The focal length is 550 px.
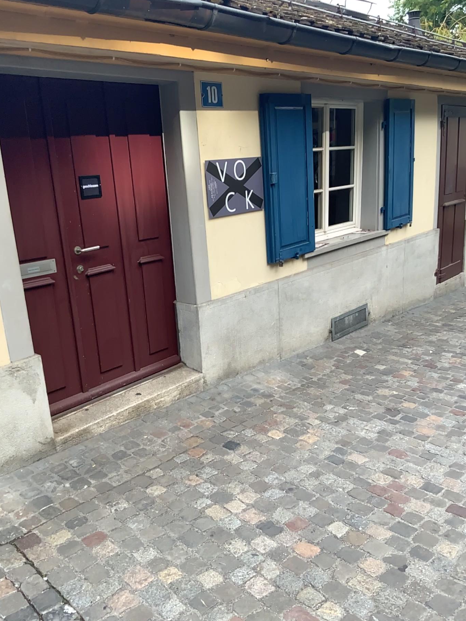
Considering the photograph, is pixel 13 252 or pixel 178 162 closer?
pixel 13 252

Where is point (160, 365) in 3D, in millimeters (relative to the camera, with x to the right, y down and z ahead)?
(-521, 396, 3931)

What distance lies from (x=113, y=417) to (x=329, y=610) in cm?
182

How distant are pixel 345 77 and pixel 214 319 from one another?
2188 millimetres

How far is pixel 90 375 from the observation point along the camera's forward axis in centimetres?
351

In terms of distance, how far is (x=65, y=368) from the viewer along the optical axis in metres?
3.36

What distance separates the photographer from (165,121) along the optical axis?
11.9 ft

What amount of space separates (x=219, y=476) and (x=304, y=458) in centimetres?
49

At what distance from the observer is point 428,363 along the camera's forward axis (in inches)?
177

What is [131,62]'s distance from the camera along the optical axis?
119 inches

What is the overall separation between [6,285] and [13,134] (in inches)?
30.4

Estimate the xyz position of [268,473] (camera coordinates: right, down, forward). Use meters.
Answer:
(0.18, 0.85, 2.86)

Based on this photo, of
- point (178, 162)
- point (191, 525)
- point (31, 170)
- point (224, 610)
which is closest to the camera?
point (224, 610)

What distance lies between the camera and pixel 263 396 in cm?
385

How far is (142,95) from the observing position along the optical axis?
3456 millimetres

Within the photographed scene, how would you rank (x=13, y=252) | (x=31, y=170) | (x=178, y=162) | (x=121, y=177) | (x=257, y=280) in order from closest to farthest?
1. (x=13, y=252)
2. (x=31, y=170)
3. (x=121, y=177)
4. (x=178, y=162)
5. (x=257, y=280)

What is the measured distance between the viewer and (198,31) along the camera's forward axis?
2943mm

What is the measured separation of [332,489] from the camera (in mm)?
2704

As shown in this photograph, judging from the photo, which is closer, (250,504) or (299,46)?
(250,504)

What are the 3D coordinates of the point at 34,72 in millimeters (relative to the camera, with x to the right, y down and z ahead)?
(-1011, -1210, 2783)

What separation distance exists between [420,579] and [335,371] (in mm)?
2345

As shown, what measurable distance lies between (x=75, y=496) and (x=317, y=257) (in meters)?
2.99
